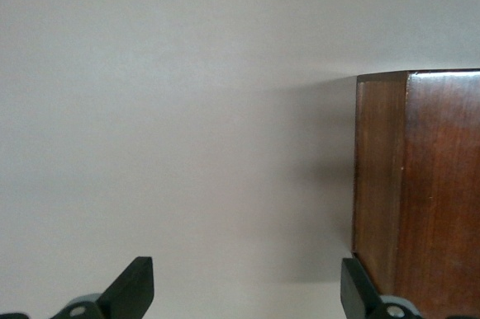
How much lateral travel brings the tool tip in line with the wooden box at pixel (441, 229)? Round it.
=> right: 23 centimetres
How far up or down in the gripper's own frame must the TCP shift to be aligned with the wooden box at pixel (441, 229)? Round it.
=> down: 5 centimetres
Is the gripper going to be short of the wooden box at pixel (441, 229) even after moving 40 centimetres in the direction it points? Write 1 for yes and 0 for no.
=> 0
